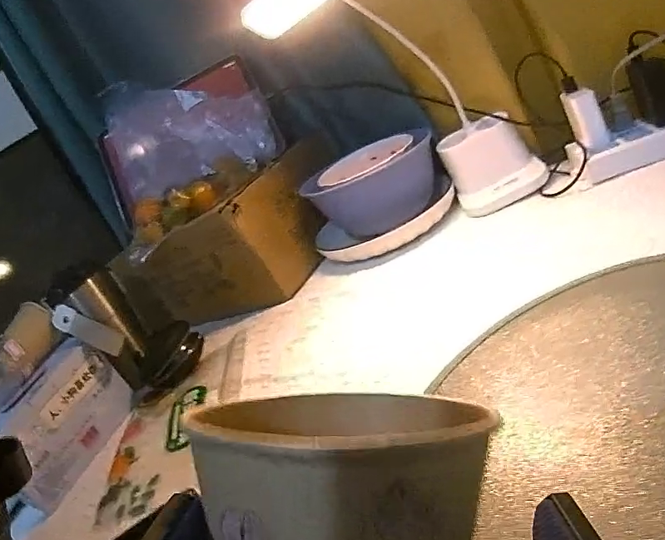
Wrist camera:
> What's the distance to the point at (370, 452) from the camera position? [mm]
Close to 80mm.
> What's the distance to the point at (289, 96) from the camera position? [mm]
Close to 693mm.
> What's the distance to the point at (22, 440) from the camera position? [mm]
Close to 454mm.
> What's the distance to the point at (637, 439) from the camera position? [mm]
Close to 200mm.
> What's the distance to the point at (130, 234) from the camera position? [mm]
Close to 720mm.
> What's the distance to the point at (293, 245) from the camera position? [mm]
Close to 605mm.
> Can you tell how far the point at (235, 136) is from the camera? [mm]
It's roughly 636mm from the lens.
